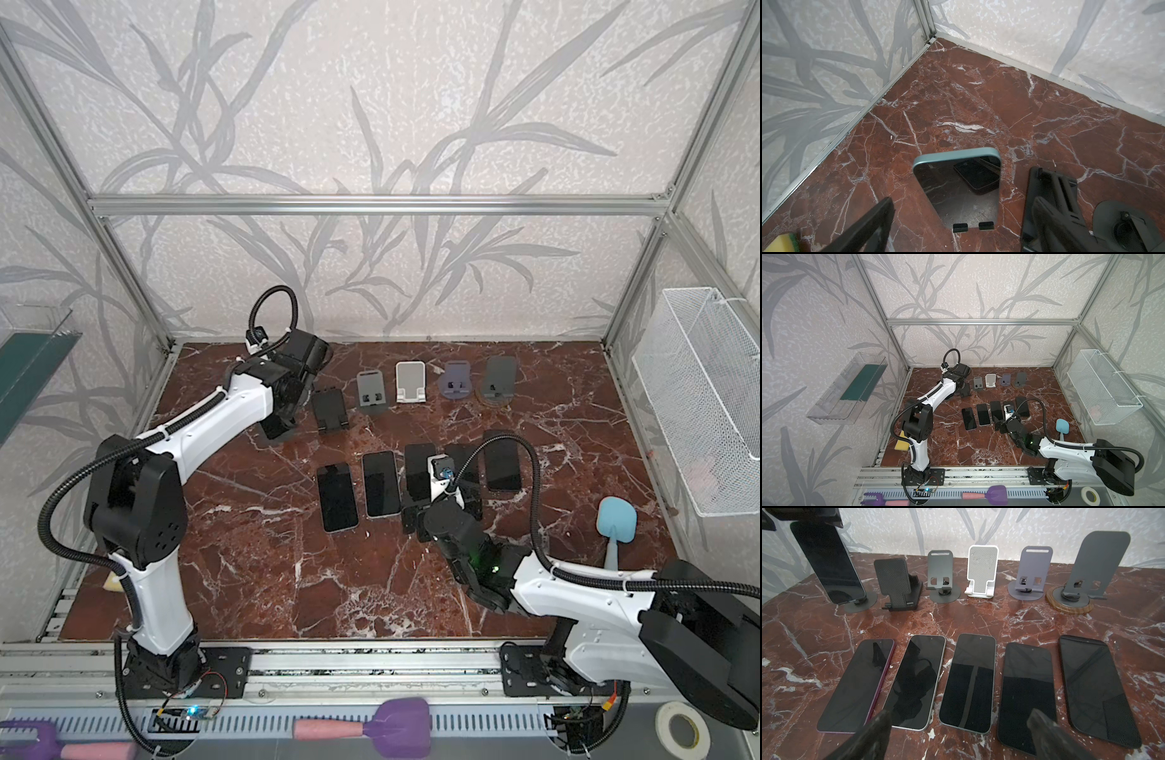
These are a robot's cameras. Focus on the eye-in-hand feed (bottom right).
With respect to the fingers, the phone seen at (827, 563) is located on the left.
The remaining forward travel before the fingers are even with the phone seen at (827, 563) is 26.3 cm.
